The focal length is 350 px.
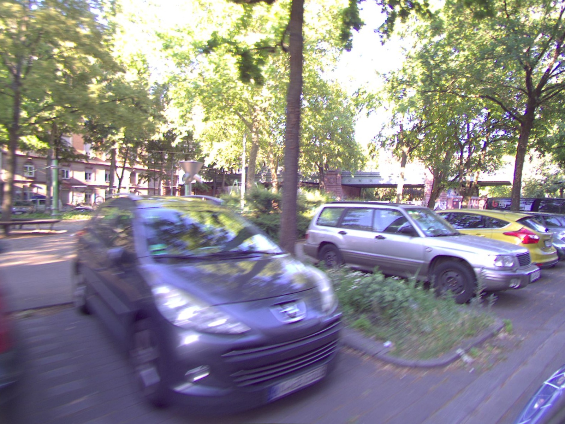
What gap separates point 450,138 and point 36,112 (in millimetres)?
25333

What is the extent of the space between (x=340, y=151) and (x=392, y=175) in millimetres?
21312

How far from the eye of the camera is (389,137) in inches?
924

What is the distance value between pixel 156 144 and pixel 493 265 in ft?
132

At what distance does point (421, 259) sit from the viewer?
6056 millimetres

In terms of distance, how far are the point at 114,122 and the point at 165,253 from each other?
34.4ft

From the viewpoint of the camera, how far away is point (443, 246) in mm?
5770

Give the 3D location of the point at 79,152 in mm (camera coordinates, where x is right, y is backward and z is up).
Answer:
(-27021, -45873, 7652)

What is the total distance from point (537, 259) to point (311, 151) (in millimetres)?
36546

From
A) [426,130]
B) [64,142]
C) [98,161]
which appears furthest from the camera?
[98,161]

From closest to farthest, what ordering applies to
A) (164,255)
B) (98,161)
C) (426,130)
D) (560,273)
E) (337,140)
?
(164,255), (560,273), (426,130), (337,140), (98,161)

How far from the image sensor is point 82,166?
46132 mm

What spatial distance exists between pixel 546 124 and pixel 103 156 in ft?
162

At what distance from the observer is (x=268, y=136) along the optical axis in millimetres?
33203

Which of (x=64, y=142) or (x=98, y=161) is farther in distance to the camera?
(x=98, y=161)

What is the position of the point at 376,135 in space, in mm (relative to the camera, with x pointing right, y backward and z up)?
(6930, -25973, 5431)

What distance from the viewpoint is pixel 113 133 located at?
3224 cm

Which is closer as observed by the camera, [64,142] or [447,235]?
[447,235]

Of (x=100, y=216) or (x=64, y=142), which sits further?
(x=64, y=142)

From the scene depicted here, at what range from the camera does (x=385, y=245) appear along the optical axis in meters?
6.54

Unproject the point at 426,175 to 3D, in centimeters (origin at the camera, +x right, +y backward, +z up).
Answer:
(2106, -5200, 515)

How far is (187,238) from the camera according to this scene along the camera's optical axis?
4466 millimetres

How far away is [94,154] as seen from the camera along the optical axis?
43.3 meters
